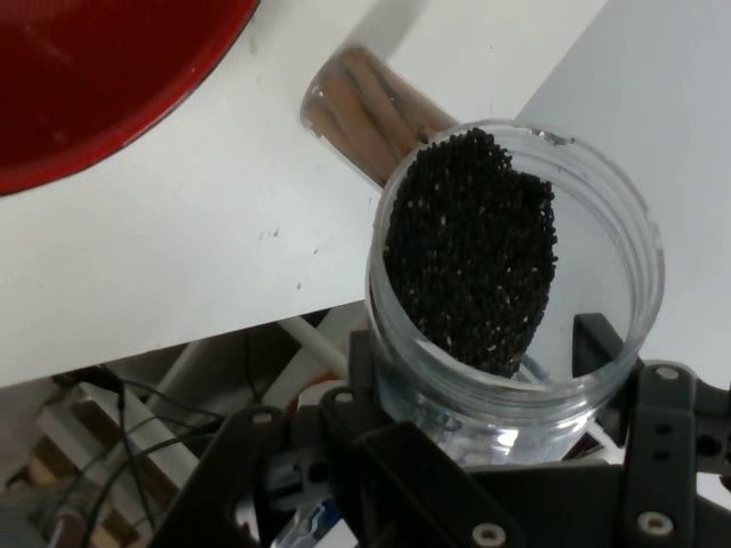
How far away does the surface at (573, 69) sit from the point where this was shot, in cm?
Answer: 87 centimeters
Can you tell me whether the surface at (15, 39) or the surface at (165, 401) is closer to the camera?
Answer: the surface at (15, 39)
What's the range from the camera to the surface at (656, 56), in cm?
Answer: 85 centimeters
Say which is more distant from the camera: the surface at (153, 424) or the surface at (205, 24).
Answer: the surface at (153, 424)
